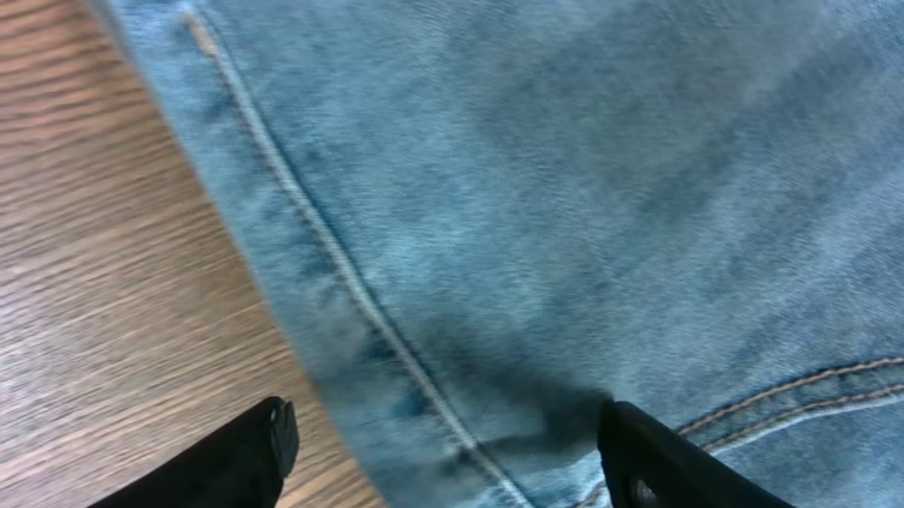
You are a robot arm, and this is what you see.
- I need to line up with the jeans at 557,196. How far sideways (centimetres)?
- Right: 2.9 centimetres
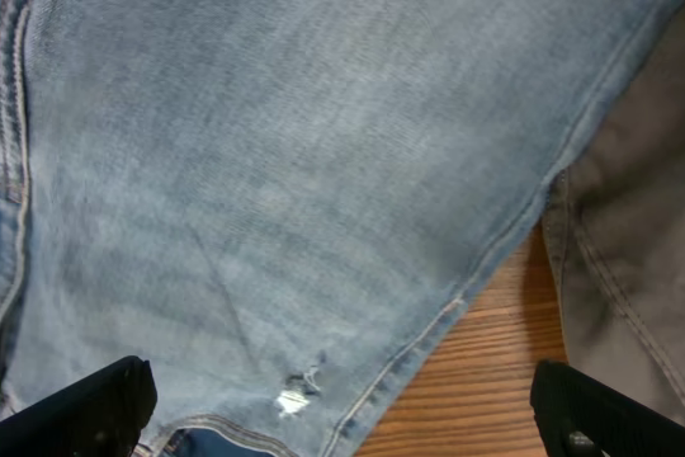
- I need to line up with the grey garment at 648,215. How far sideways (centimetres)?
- Right: 13.4 centimetres
